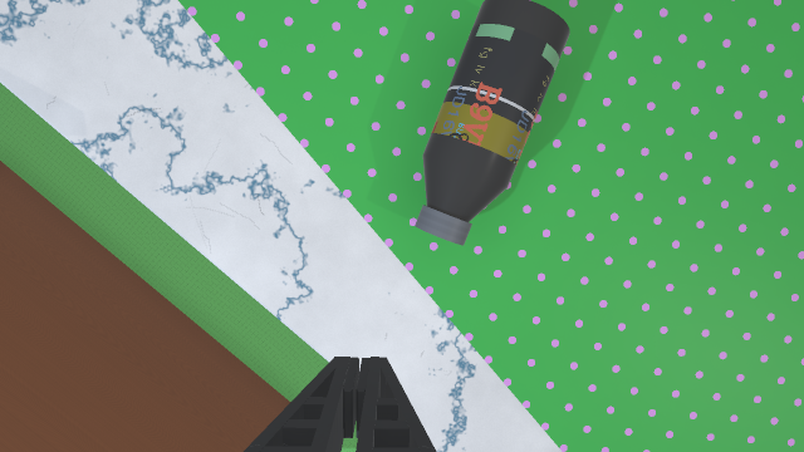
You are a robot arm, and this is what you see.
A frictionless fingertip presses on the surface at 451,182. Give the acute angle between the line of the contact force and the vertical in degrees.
33
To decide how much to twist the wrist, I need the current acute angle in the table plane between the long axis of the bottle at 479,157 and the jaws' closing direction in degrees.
69
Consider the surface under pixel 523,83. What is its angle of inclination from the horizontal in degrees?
17
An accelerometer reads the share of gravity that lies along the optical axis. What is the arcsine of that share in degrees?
84
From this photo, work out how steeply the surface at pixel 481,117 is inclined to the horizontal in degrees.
13
